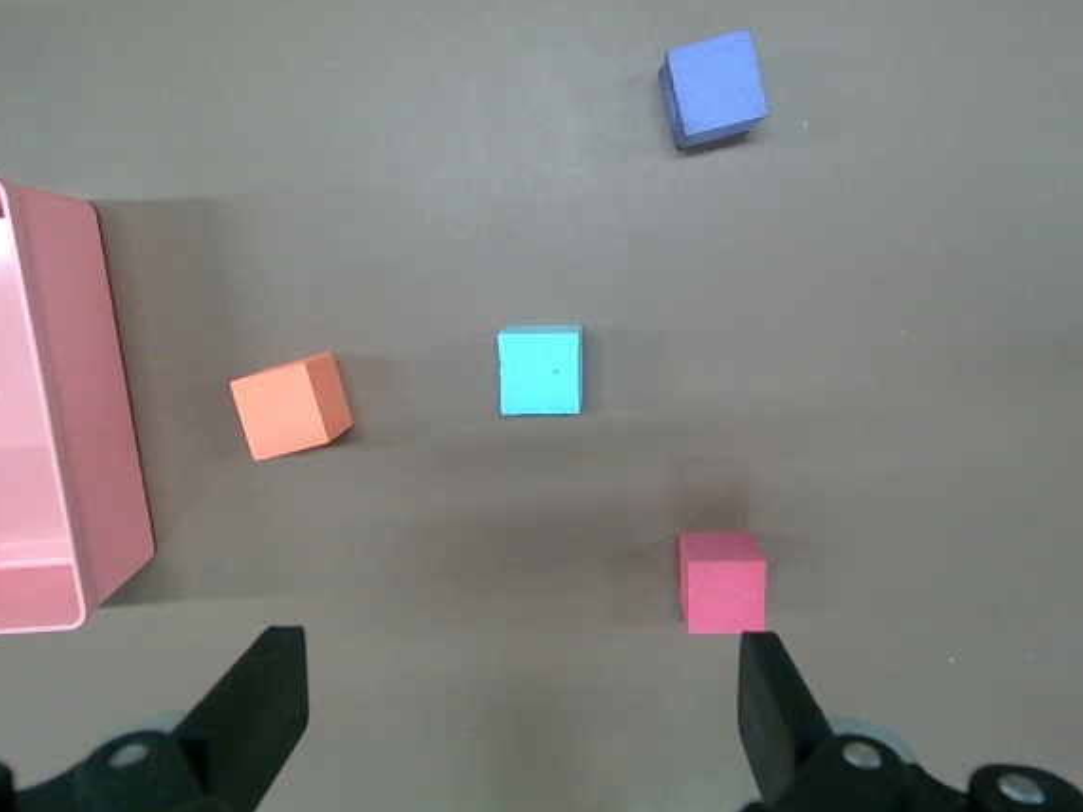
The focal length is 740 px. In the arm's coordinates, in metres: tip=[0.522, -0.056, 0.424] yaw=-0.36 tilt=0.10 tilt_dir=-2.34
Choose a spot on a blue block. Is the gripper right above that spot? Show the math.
Blue block: at (539, 370)
Spot straight below the gripper: (578, 363)
Gap right in the image ≈ -0.028 m
Gap up in the image ≈ -0.005 m
Image right, in the arm's axes = (cos(yaw), sin(yaw)) = (cos(-0.36), sin(-0.36)) = (0.936, -0.352)
Image up, in the arm's axes = (-sin(yaw), cos(yaw)) = (0.352, 0.936)
Move = gap right * image right + gap up * image up = -0.028 * (0.936, -0.352) + (-0.005) * (0.352, 0.936) = (-0.028, 0.005) m
Target = tip + move = (0.522, -0.056) + (-0.028, 0.005) = (0.494, -0.051) m
Length of the move = sqrt((-0.028)^2 + 0.005^2) = 0.028 m
Lined up (within 0.02 m)? 0.028 >= 0.02, so no
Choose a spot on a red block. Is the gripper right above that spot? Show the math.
Red block: at (723, 585)
Spot straight below the gripper: (578, 363)
Gap right in the image ≈ 0.107 m
Gap up in the image ≈ -0.171 m
Image right, in the arm's axes = (cos(yaw), sin(yaw)) = (cos(-0.36), sin(-0.36)) = (0.936, -0.352)
Image up, in the arm's axes = (-sin(yaw), cos(yaw)) = (0.352, 0.936)
Move = gap right * image right + gap up * image up = 0.107 * (0.936, -0.352) + (-0.171) * (0.352, 0.936) = (0.040, -0.198) m
Target = tip + move = (0.522, -0.056) + (0.040, -0.198) = (0.562, -0.254) m
Length of the move = sqrt(0.040^2 + (-0.198)^2) = 0.202 m
Lined up (within 0.02 m)? 0.202 >= 0.02, so no
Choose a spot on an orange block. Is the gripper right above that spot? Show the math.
Orange block: at (289, 406)
Spot straight below the gripper: (578, 363)
Gap right in the image ≈ -0.213 m
Gap up in the image ≈ -0.029 m
Image right, in the arm's axes = (cos(yaw), sin(yaw)) = (cos(-0.36), sin(-0.36)) = (0.936, -0.352)
Image up, in the arm's axes = (-sin(yaw), cos(yaw)) = (0.352, 0.936)
Move = gap right * image right + gap up * image up = -0.213 * (0.936, -0.352) + (-0.029) * (0.352, 0.936) = (-0.210, 0.048) m
Target = tip + move = (0.522, -0.056) + (-0.210, 0.048) = (0.312, -0.008) m
Length of the move = sqrt((-0.210)^2 + 0.048^2) = 0.215 m
Lined up (within 0.02 m)? 0.215 >= 0.02, so no
